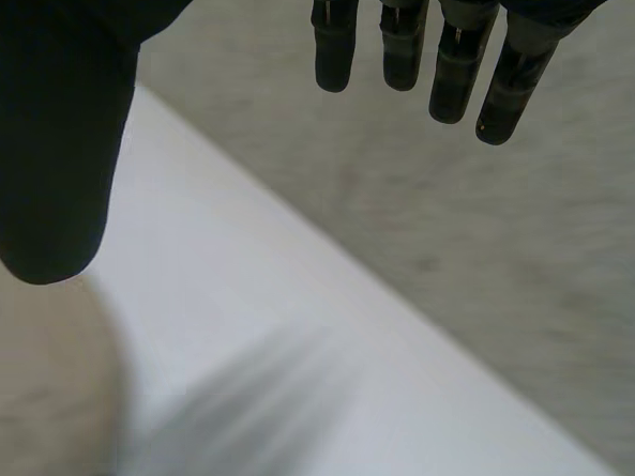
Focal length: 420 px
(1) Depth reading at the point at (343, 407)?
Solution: about 48.2 cm
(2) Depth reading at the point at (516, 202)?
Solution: about 58.4 cm
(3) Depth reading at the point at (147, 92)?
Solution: about 81.3 cm
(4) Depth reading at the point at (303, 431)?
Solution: about 44.2 cm
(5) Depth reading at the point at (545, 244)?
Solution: about 57.7 cm
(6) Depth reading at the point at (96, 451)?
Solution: about 34.5 cm
